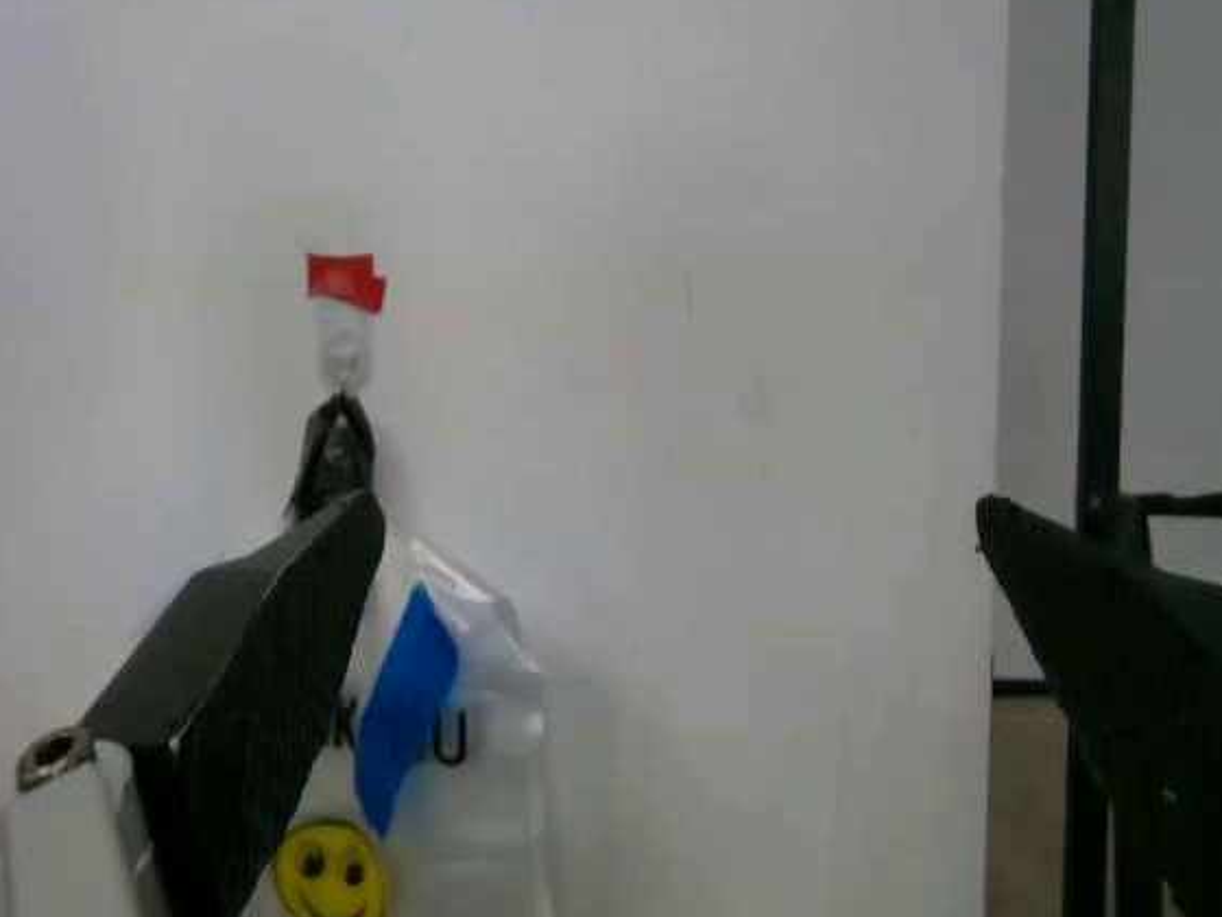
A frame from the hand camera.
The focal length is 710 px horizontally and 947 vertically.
The distance between the camera and the blue tape comes out to 47.4 cm.
Measured across, the blue tape comes to 4.6 cm.
